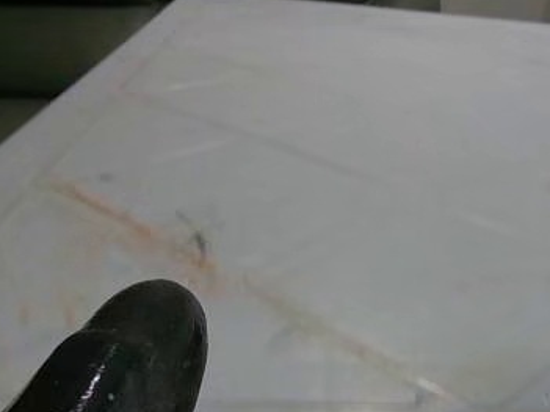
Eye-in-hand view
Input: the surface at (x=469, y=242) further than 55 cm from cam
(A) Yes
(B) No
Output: (B)
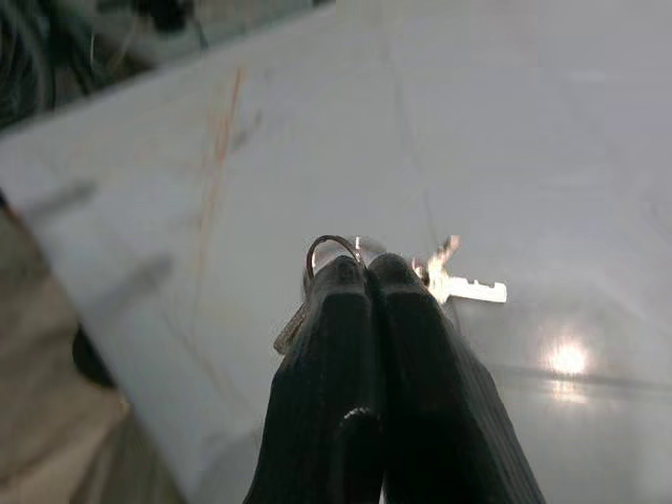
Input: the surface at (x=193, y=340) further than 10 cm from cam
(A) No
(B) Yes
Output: (B)
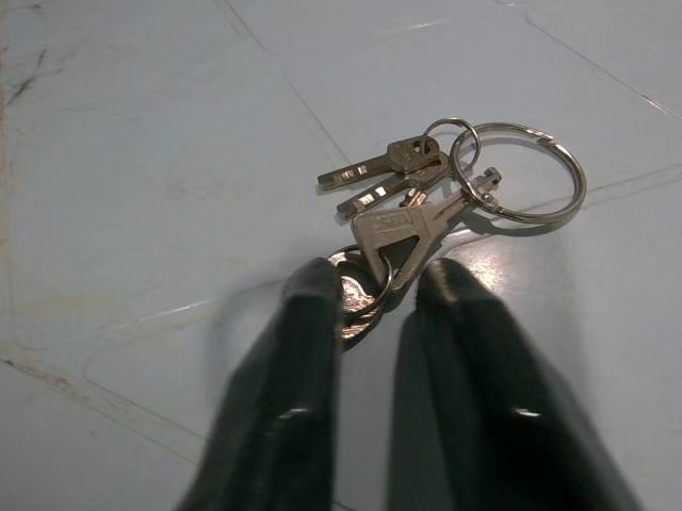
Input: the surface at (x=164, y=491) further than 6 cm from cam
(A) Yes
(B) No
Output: (A)
